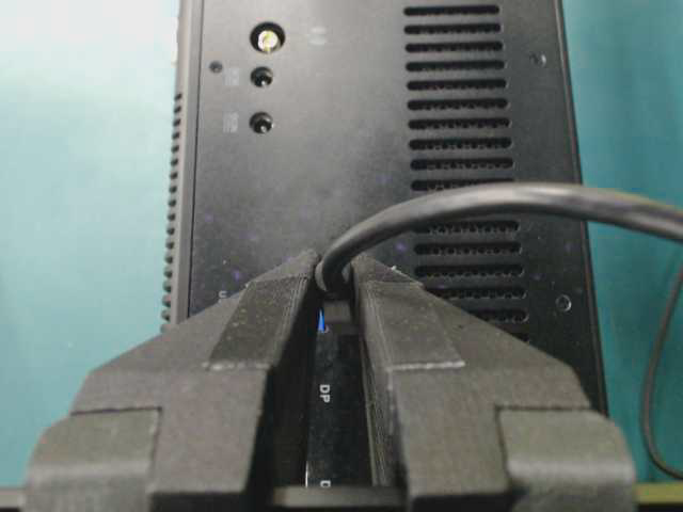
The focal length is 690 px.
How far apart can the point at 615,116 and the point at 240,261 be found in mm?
287

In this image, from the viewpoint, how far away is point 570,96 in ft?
0.650

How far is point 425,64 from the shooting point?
0.660ft

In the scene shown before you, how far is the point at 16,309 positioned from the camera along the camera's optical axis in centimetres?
36.7

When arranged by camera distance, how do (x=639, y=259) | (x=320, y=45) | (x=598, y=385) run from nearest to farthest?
(x=598, y=385)
(x=320, y=45)
(x=639, y=259)

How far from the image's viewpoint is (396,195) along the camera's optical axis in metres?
0.191

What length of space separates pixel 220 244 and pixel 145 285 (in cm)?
19.5

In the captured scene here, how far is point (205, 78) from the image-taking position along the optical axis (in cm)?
19.8

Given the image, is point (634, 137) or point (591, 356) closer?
point (591, 356)

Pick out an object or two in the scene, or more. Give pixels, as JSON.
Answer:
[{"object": "USB", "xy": [339, 309]}]

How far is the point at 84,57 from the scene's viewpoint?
1.290ft

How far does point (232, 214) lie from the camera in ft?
0.622

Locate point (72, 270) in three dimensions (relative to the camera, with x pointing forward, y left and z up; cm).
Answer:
(37.1, 14.2, -0.2)

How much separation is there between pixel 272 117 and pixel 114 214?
20.8 cm

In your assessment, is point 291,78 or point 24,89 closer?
point 291,78

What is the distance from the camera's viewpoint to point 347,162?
0.193 meters

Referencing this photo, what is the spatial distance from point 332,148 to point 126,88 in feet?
0.783

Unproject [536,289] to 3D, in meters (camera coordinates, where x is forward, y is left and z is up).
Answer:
(0.185, -0.053, -0.006)
